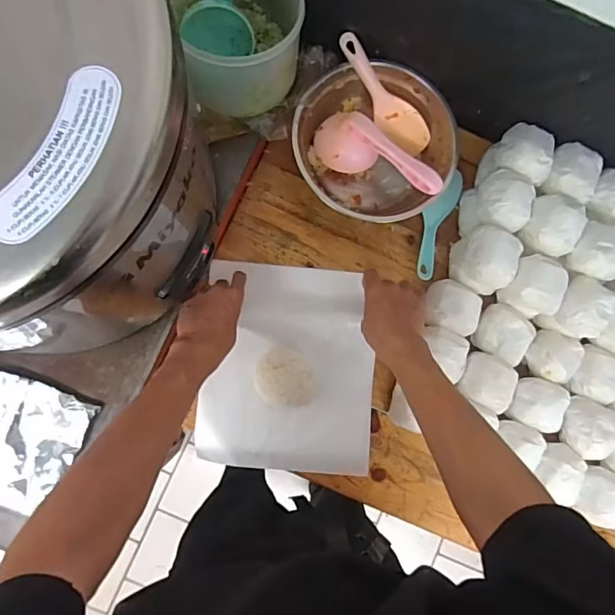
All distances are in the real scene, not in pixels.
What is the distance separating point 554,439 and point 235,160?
2.031 ft

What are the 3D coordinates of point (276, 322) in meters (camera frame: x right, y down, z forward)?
(-0.045, 0.021, 0.710)

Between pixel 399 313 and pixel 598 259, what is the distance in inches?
12.05

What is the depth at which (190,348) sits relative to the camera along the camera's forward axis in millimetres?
536

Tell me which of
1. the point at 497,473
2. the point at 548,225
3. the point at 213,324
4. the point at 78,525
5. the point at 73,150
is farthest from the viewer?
the point at 548,225

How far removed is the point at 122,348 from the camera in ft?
2.077

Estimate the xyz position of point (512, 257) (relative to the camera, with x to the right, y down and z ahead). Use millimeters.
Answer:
(282, -68, 669)

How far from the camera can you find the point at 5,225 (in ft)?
0.982

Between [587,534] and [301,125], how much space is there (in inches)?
22.46

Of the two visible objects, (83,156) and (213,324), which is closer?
(83,156)

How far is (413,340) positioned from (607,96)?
1.275ft

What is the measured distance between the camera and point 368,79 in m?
0.684

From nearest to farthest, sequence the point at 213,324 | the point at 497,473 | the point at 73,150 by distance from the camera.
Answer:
the point at 73,150 < the point at 497,473 < the point at 213,324

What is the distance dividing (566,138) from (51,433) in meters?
0.797

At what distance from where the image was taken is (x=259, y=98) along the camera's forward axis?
2.039ft

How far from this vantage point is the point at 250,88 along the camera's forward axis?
1.968 ft

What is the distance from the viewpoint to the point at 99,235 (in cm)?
32.8

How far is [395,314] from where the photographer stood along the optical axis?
1.960 feet

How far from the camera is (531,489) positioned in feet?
1.349

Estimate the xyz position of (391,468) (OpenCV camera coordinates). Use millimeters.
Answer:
(123, 236, 712)

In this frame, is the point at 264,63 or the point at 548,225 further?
the point at 548,225

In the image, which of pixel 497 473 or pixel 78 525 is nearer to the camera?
pixel 78 525

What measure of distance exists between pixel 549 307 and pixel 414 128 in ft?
1.064
